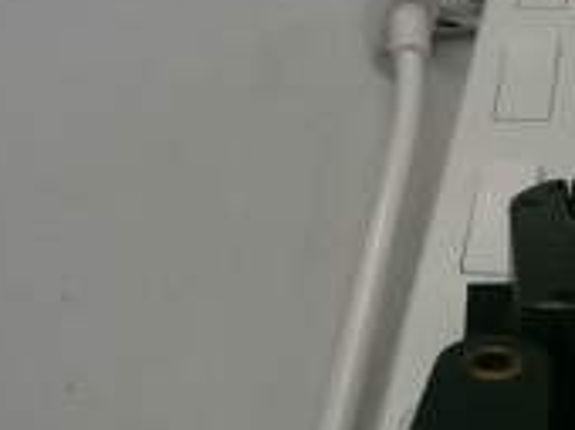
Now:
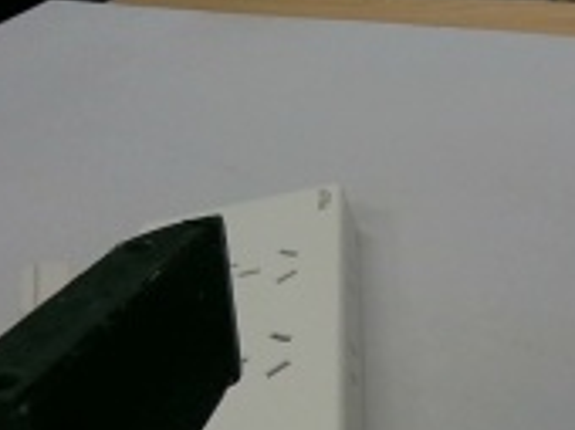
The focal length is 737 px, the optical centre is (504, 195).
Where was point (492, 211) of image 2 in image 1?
out of view
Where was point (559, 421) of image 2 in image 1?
out of view
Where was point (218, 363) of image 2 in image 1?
on the gripper
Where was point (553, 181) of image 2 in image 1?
out of view
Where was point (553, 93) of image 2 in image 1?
out of view
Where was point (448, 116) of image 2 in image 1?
out of view
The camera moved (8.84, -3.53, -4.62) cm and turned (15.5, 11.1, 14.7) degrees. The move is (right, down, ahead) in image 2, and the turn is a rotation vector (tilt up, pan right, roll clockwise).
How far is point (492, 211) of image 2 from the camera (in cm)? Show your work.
In image 1: out of view, so can't triangulate
Estimated depth ≈ 31.7 cm
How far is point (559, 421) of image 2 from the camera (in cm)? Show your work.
In image 1: out of view, so can't triangulate
Estimated depth ≈ 22.7 cm
